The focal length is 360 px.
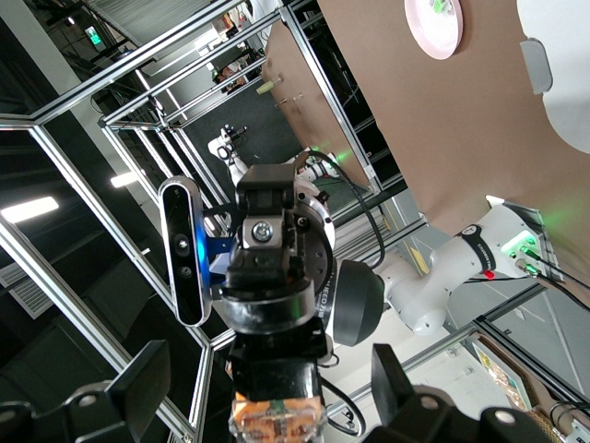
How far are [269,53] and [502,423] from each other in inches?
122.23

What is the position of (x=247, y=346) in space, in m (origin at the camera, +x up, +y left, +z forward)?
(-0.107, 0.043, 0.307)

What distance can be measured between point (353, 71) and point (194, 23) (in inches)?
24.61

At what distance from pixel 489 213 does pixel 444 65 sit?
0.399 meters

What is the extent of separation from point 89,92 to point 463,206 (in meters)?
1.371

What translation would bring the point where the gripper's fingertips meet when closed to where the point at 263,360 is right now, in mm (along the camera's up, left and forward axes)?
(-55, 18, 133)

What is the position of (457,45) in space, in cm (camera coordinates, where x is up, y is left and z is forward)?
(38.2, -34.6, 76.2)

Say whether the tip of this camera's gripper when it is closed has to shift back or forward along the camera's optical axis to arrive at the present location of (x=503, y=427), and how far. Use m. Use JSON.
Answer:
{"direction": "back", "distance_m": 0.071}

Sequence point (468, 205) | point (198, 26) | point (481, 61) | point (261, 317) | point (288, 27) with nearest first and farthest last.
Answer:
1. point (261, 317)
2. point (481, 61)
3. point (468, 205)
4. point (198, 26)
5. point (288, 27)

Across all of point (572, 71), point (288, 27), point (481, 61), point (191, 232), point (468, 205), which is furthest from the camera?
point (288, 27)

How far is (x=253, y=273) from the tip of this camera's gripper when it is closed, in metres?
0.127

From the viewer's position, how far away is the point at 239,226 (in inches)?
12.81

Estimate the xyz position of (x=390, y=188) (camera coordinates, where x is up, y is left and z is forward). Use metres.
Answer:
(0.210, -0.572, 2.190)

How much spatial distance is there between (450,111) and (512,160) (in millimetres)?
218

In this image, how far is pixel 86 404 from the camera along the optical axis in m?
0.104

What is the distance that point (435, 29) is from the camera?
774 mm

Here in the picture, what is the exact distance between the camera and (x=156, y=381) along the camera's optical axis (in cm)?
13.6

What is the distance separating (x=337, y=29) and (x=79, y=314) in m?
1.335

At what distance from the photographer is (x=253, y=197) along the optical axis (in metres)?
0.311

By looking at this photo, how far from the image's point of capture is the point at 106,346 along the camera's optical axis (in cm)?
115.3

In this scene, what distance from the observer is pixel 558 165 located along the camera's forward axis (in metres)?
0.682

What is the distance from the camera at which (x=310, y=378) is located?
301 mm

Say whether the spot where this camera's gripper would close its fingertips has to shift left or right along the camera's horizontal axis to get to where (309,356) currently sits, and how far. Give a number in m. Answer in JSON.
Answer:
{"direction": "right", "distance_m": 0.021}

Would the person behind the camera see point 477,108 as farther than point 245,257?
Yes

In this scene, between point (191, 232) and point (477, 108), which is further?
point (477, 108)

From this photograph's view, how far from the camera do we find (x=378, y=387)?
135 millimetres

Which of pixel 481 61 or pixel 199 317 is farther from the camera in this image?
pixel 481 61
